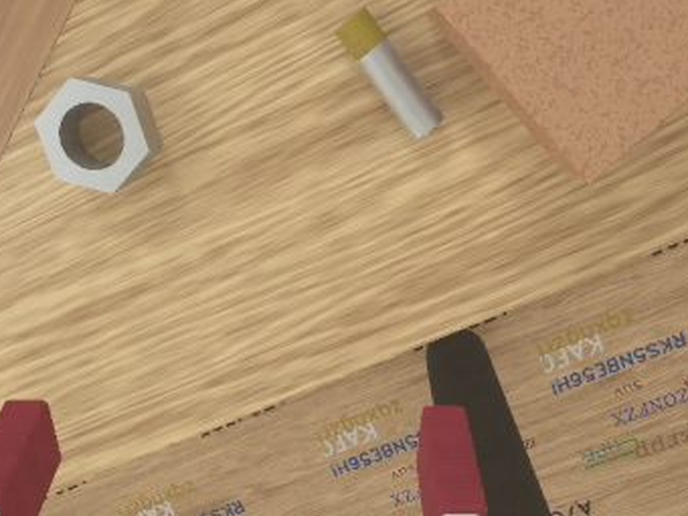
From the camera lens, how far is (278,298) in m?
0.314

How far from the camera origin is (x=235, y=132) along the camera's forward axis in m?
0.299

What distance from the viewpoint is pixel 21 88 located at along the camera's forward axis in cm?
29.7

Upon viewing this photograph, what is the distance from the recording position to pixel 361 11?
274 millimetres

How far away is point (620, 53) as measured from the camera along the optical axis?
246 millimetres

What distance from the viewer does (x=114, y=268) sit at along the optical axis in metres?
0.314

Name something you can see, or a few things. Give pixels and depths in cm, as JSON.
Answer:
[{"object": "battery", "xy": [389, 73], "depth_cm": 27.7}, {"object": "nut", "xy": [71, 146], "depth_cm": 29.1}, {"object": "box", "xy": [624, 25], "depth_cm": 24.3}]

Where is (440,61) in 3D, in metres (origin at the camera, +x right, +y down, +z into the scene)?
(0.036, -0.074, 0.289)

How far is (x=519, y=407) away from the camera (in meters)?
1.117

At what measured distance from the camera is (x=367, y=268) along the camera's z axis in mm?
310
